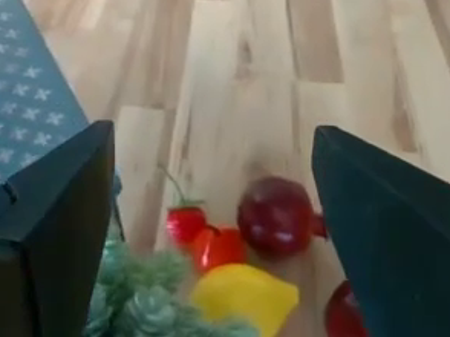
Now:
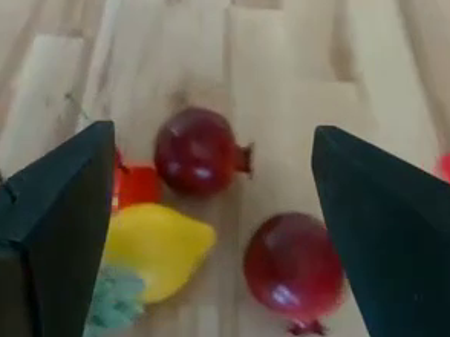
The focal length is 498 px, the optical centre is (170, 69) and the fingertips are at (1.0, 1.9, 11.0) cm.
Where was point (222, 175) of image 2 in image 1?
[302, 238]
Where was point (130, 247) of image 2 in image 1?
[222, 302]
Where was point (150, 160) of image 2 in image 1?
[234, 222]
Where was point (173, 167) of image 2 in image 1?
[256, 230]
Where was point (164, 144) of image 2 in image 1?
[247, 209]
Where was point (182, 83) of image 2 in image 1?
[257, 153]
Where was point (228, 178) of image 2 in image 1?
[307, 241]
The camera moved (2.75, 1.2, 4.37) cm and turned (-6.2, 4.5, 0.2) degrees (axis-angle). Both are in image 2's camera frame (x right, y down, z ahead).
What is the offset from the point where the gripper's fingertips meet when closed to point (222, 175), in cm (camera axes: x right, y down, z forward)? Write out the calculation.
In image 1: (302, 238)
Lens distortion: small
Without the rotation = (302, 238) rotated by (6.2, -4.5, -0.2) degrees = (258, 177)
Parallax in x = 258 - 222 = 36 px
Pixels from centre = 258 - 170 = 88 px
Depth = (focal length * move right - pixels from centre * move ahead) / parallax = (498 * 2.75 - 88 * 4.37) / 36 = (1369.5 - 384.56) / 36 = 984.94 / 36 = 27.4 cm
Right of the camera = (x - centre x) * depth / focal length = (222 - 170) * 27.4 / 498 = 2.9 cm
Down from the camera = (y - centre y) * depth / focal length = (175 - 69) * 27.4 / 498 = 5.8 cm
From the fingertips = (right, down, depth) - fingertips = (2.9, 5.8, 27.4) - (1.0, 1.9, 11.0) = (1.9, 3.9, 16.4) cm
Between the fingers? no
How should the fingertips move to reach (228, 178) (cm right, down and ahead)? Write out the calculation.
In image 1: (307, 241)
Lens distortion: small
Without the rotation = (307, 241) rotated by (6.2, -4.5, -0.2) degrees = (263, 180)
Parallax in x = 263 - 228 = 35 px
Pixels from centre = 263 - 170 = 93 px
Depth = (focal length * move right - pixels from centre * move ahead) / parallax = (498 * 2.75 - 93 * 4.37) / 35 = (1369.5 - 406.41) / 35 = 963.09 / 35 = 27.5 cm
Right of the camera = (x - centre x) * depth / focal length = (228 - 170) * 27.5 / 498 = 3.2 cm
Down from the camera = (y - centre y) * depth / focal length = (178 - 69) * 27.5 / 498 = 6.0 cm
From the fingertips = (right, down, depth) - fingertips = (3.2, 6.0, 27.5) - (1.0, 1.9, 11.0) = (2.2, 4.1, 16.5) cm
Between the fingers? no
